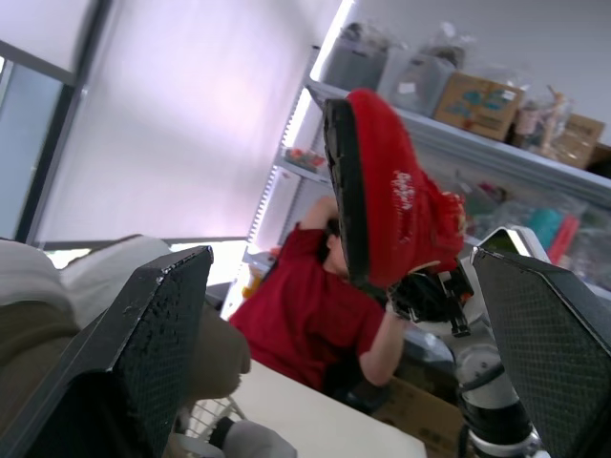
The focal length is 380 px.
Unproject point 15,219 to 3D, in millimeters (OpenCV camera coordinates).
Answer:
(-732, -22, 939)

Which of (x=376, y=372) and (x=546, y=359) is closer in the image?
(x=546, y=359)

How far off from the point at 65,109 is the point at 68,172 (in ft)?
0.524

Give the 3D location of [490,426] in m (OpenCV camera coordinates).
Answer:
(0.168, 0.181, 0.344)

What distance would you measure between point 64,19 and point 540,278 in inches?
45.21

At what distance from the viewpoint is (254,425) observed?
0.305m

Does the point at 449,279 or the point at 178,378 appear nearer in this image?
the point at 178,378

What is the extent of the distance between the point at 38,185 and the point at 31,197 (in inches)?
1.32

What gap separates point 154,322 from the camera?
6.8 centimetres

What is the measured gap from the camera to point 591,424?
0.063 m

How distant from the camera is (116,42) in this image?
98.7 centimetres

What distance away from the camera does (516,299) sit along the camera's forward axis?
3.33 inches

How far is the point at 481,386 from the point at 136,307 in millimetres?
353

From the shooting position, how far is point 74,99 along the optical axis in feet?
3.096

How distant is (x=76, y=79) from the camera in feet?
3.098

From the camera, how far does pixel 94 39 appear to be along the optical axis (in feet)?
3.100

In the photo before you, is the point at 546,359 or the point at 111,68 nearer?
the point at 546,359

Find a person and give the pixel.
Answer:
[305,314]
